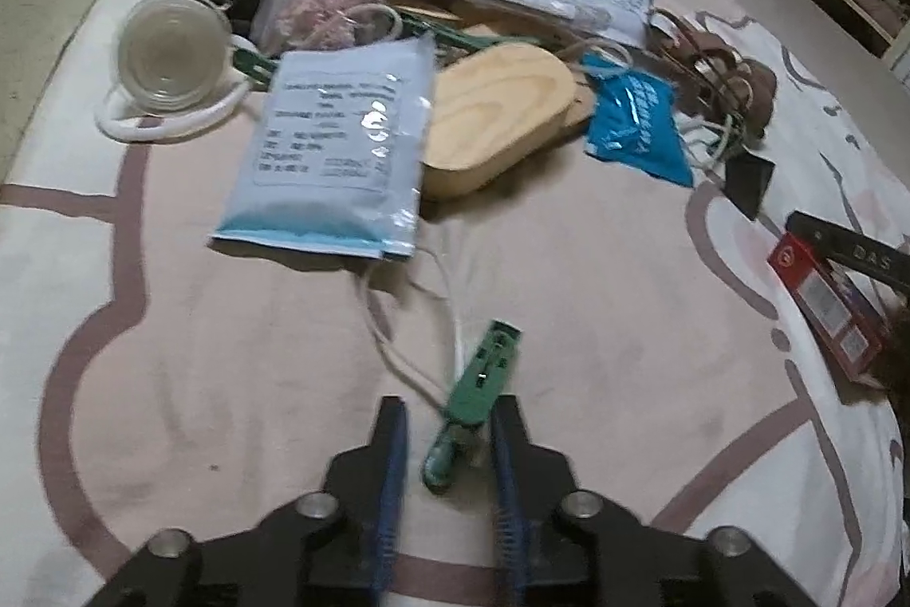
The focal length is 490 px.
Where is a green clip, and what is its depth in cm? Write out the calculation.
Position in the image: (482, 380)
Opposite edges: (429, 488), (510, 325)
Size in the image = √((510 − 429)² + (488 − 325)²) = 182 px
True size ≈ 5.1 cm
Depth = focal length × true size / size in the image = 490 × 5.1 / 182 = 13.7 cm
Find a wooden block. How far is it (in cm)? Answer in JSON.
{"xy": [500, 103], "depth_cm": 18.1}
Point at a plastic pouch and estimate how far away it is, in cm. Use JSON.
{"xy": [332, 167], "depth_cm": 15.8}
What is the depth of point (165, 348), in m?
0.124
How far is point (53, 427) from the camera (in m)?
0.100
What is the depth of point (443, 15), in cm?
24.5
